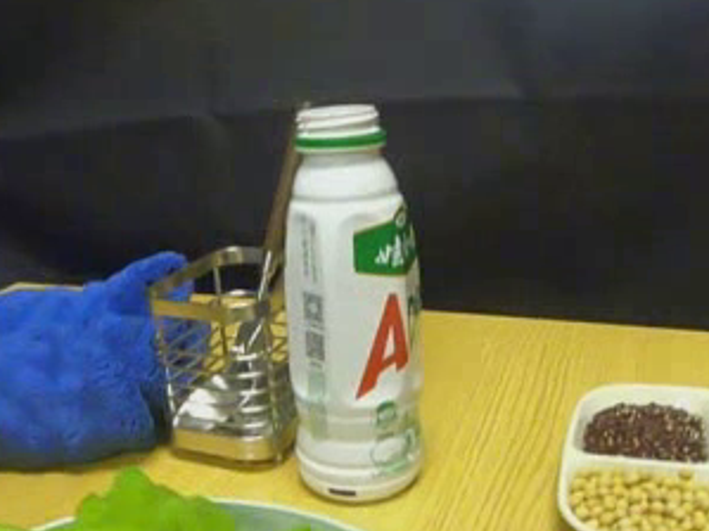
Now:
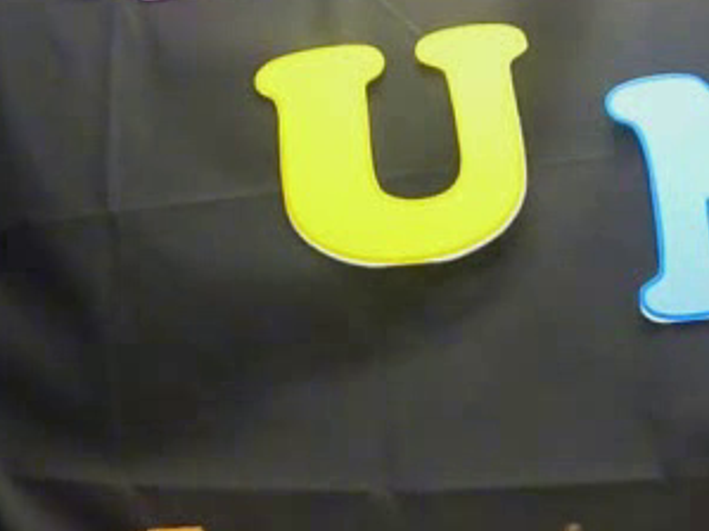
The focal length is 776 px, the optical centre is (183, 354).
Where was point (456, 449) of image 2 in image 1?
[277, 76]
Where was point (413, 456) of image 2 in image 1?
[233, 88]
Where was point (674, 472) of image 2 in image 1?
[536, 90]
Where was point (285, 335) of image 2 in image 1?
out of view
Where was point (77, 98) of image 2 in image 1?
out of view
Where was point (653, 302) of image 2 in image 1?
out of view
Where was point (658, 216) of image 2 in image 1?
out of view
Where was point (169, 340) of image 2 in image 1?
out of view
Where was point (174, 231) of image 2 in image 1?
out of view
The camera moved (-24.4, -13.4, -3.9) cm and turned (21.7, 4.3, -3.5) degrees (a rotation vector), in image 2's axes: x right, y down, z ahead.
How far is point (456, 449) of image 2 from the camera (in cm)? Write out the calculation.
Same point in image 1: (277, 76)
Lens distortion: too large to triangulate
Estimated depth: about 77.5 cm
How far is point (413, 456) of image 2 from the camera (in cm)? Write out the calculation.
Same point in image 1: (233, 88)
Lens distortion: too large to triangulate
Estimated depth: about 79.6 cm
